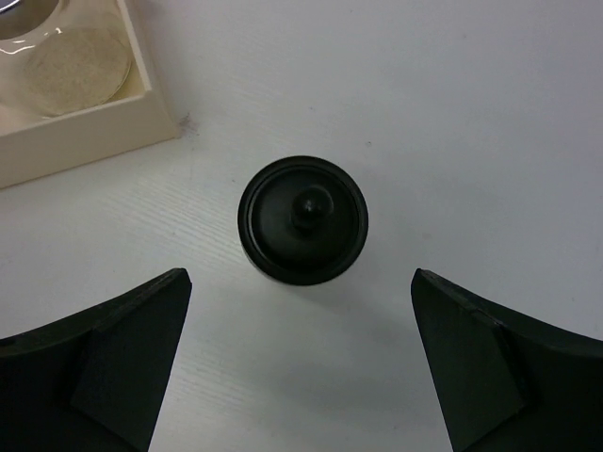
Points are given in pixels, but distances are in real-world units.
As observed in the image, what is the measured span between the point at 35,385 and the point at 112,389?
0.093 ft

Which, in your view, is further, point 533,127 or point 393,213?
point 533,127

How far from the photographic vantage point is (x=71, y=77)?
0.904ft

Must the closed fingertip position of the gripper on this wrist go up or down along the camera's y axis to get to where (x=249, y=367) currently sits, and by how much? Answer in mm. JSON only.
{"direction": "down", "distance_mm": 81}

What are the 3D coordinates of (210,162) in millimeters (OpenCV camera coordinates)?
(-66, -47, 282)

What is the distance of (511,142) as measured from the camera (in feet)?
1.00

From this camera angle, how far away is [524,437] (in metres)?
0.07

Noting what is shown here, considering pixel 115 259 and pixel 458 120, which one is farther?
pixel 458 120

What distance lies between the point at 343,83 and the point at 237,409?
26.0cm

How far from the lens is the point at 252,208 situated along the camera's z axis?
169 mm

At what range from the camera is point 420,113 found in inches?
11.89

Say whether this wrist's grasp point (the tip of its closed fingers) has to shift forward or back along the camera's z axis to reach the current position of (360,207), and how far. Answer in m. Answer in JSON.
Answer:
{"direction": "forward", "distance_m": 0.025}

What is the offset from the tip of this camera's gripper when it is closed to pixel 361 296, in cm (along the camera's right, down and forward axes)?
(4.7, 3.3, 12.8)

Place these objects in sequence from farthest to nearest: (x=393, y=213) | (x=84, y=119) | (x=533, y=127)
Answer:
1. (x=533, y=127)
2. (x=393, y=213)
3. (x=84, y=119)

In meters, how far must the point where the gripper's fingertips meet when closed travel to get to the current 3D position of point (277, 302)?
0.13

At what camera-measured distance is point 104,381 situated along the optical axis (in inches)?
3.44

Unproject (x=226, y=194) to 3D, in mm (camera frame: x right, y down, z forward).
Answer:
(-54, -23, 279)

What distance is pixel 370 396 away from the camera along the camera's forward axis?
10.50 inches

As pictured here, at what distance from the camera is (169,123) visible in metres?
0.26

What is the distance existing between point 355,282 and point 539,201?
16.8 cm

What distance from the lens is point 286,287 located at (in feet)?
0.90

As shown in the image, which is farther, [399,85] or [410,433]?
[399,85]

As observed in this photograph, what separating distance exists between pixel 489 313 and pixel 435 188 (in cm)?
21.5

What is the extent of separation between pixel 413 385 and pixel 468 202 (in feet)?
0.48

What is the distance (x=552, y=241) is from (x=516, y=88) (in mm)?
133

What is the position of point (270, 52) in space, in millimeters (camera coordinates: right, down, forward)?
(-22, -139, 298)

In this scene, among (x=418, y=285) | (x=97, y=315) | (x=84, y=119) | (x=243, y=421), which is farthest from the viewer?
(x=243, y=421)
